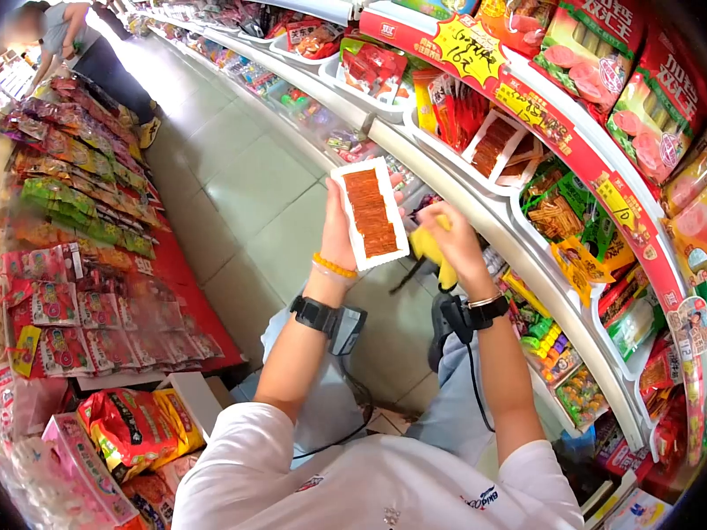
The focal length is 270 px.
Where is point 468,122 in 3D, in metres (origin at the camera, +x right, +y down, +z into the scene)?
(0.212, -0.256, 0.411)

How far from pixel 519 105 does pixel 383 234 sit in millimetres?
244

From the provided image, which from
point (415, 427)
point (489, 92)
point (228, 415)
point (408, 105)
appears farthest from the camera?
point (415, 427)

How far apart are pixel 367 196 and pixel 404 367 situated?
26.02 inches

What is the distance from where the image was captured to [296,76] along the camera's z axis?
1.972 ft

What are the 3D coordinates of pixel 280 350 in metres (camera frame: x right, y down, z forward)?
(-0.100, 0.118, 0.350)

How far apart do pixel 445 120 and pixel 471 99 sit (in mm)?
65

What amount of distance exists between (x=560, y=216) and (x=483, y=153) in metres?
0.175

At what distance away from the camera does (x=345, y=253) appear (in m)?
0.353

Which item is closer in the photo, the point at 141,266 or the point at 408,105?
the point at 408,105

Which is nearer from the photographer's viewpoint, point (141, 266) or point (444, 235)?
point (444, 235)

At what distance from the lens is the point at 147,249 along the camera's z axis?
68.8 centimetres

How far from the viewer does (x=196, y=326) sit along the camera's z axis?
0.690 metres

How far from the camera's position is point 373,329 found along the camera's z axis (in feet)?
2.924

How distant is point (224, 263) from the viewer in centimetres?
92.0

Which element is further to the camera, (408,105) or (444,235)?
(408,105)

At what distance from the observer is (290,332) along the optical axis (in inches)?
13.82

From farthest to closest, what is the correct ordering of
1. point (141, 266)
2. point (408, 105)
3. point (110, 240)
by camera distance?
point (141, 266), point (110, 240), point (408, 105)

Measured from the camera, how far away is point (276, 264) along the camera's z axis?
97.8 centimetres

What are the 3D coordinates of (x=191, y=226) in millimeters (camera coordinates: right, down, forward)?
(-684, -158, 989)

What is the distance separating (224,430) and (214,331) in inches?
21.66

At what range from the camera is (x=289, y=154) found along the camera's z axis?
102.7 cm

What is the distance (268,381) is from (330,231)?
0.219 m
